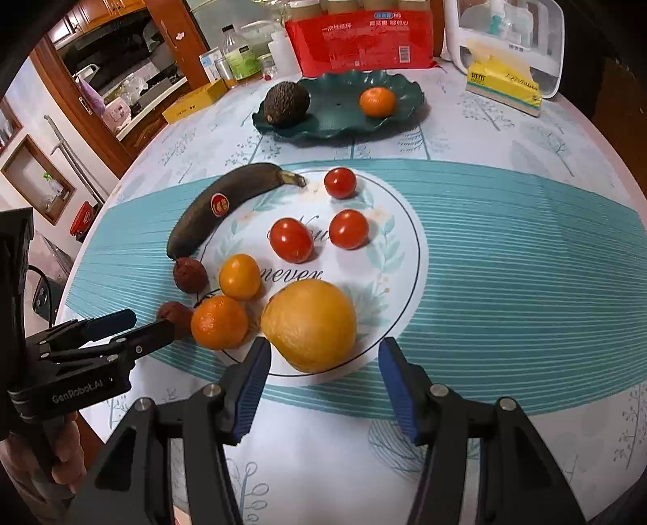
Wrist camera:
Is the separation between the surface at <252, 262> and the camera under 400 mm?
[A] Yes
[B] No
A
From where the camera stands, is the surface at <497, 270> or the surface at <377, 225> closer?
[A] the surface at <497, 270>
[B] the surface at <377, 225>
A
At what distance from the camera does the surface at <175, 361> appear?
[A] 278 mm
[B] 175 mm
B
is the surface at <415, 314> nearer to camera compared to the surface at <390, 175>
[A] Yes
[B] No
A
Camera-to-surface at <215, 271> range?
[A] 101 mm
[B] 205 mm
B
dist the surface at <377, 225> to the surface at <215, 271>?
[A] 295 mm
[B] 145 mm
B
